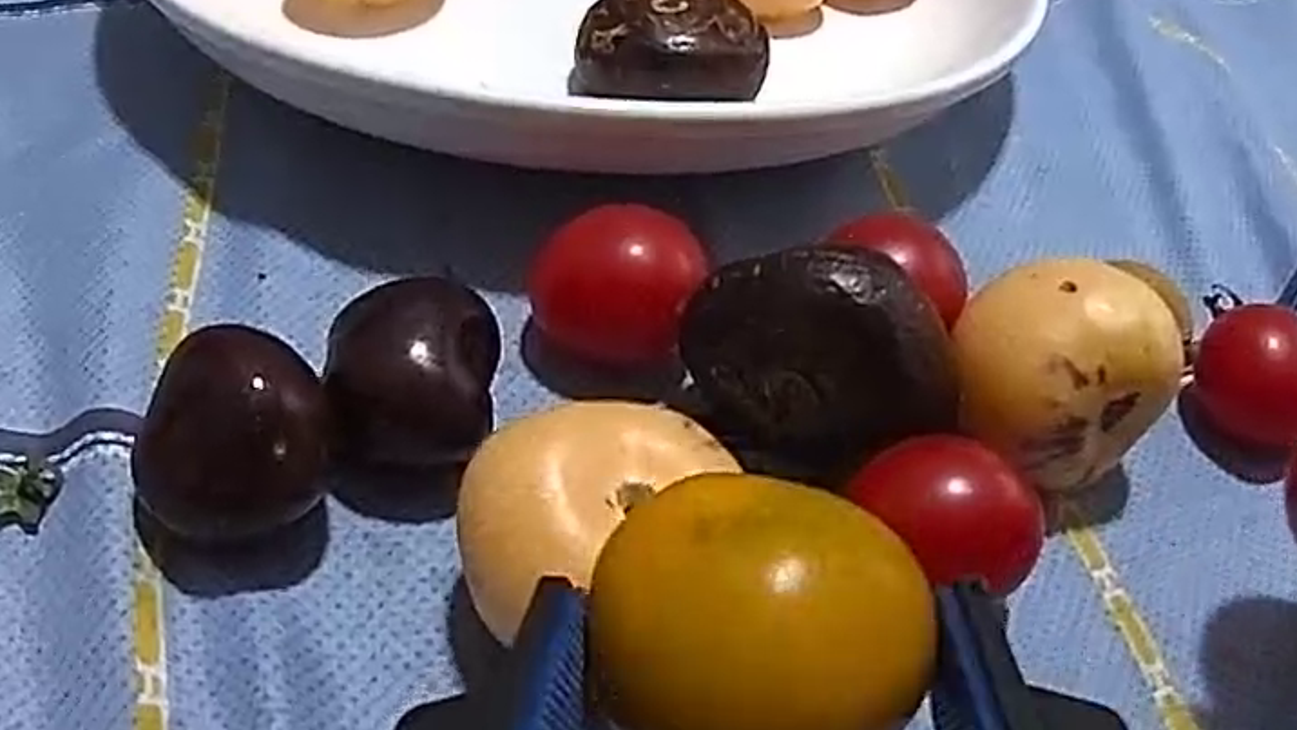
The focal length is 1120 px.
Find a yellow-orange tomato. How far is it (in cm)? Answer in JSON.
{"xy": [759, 631], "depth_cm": 10.6}
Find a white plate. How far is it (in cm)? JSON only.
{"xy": [964, 78], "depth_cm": 22.9}
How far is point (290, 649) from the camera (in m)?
0.146
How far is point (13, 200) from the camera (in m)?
0.201
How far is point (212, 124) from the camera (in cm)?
23.1
